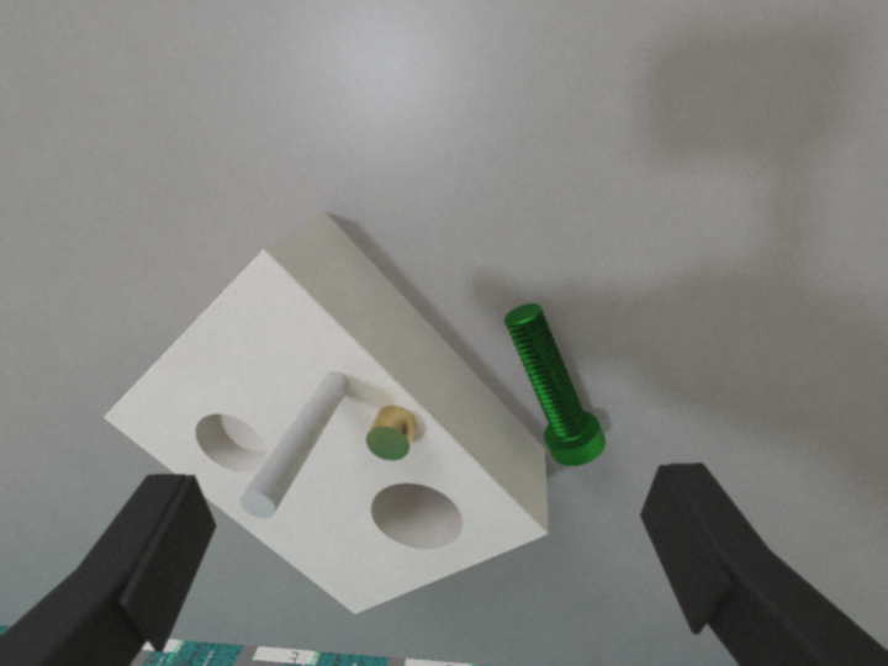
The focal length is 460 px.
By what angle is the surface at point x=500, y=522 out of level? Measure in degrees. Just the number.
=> 0
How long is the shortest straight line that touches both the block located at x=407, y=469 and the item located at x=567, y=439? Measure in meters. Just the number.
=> 0.01
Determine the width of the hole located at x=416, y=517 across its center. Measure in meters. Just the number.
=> 0.05
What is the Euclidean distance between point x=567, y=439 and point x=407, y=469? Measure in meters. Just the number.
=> 0.09
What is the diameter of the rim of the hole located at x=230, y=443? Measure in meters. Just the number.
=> 0.04
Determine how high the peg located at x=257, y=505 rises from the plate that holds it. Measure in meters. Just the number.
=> 0.07
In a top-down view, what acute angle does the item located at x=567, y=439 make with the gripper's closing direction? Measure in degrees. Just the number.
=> 65
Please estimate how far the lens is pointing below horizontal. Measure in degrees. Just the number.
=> 60
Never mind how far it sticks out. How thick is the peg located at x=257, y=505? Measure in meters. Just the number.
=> 0.01
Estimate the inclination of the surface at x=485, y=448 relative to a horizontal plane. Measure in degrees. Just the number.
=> 90
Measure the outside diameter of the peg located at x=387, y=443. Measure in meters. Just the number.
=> 0.02
